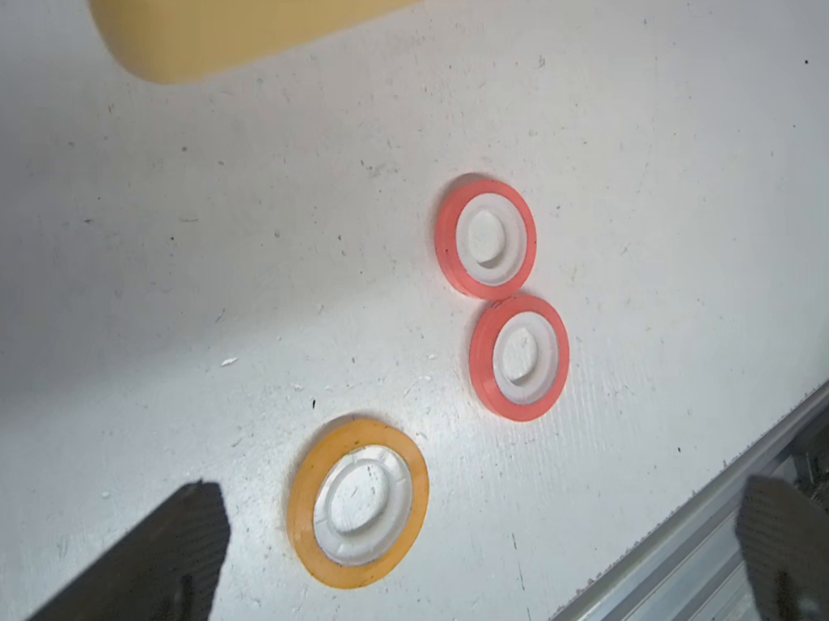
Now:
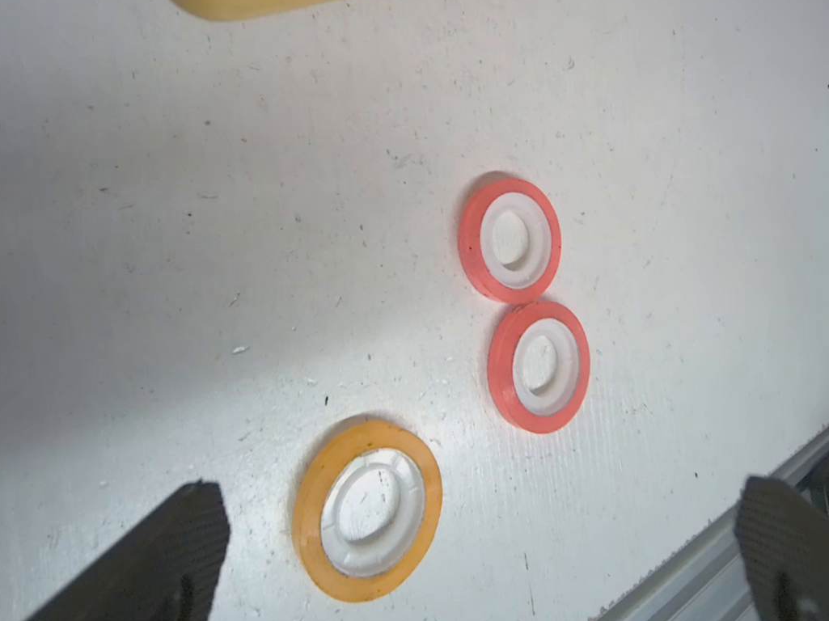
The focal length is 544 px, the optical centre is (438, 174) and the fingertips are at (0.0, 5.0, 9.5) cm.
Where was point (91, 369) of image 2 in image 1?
[87, 389]
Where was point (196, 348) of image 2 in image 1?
[186, 364]
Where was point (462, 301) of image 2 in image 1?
[441, 300]
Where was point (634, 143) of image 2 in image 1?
[608, 135]
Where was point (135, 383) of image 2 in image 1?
[129, 400]
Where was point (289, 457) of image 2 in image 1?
[281, 459]
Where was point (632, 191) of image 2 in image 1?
[607, 181]
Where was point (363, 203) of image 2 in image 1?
[340, 214]
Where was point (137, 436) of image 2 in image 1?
[134, 449]
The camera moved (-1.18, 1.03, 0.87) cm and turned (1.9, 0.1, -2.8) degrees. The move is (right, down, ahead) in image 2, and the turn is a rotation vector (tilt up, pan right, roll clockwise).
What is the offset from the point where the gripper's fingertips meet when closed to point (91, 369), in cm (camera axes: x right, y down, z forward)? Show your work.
Match in image 1: (87, 389)
Lens distortion: small
Corrected for the turn = (87, 389) rotated by (-1.9, -0.1, 2.8) degrees = (70, 393)
Parallax in y = 393 - 369 = 24 px
Pixels from centre = 393 - 174 = 219 px
Depth = (focal length * move down - pixels from centre * move ahead) / parallax = (544 * 1.03 - 219 * 0.87) / 24 = (560.32 - 190.53) / 24 = 369.79 / 24 = 15.4 cm
Right of the camera ~ -9.9 cm
Down from the camera ~ 5.2 cm
From the fingertips = (right, down, depth) - fingertips = (-9.9, 5.2, 15.4) - (0.0, 5.0, 9.5) = (-9.9, 0.2, 5.9) cm
Between the fingers? no
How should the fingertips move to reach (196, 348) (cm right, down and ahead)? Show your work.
Match in image 1: (186, 364)
Lens distortion: small
Corrected for the turn = (186, 364) rotated by (-1.9, -0.1, 2.8) degrees = (172, 372)
Parallax in x = 172 - 196 = -24 px
Pixels from centre = 172 - 438 = -266 px
Depth = (focal length * move right - pixels from centre * move ahead) / parallax = (544 * (-1.18) - (-266) * 0.87) / (-24) = (-641.92 - (-231.42)) / (-24) = -410.5 / (-24) = 17.1 cm
Right of the camera ~ -7.6 cm
Down from the camera ~ 5.1 cm
From the fingertips = (right, down, depth) - fingertips = (-7.6, 5.1, 17.1) - (0.0, 5.0, 9.5) = (-7.6, 0.1, 7.6) cm
Between the fingers? no
